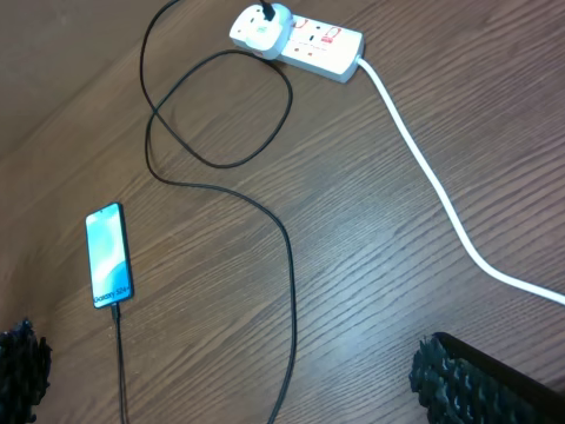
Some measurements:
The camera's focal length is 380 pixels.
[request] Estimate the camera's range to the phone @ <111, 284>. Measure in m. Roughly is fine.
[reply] Close to 0.59 m.
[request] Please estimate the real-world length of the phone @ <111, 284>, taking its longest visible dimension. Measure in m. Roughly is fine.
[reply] That's around 0.15 m.
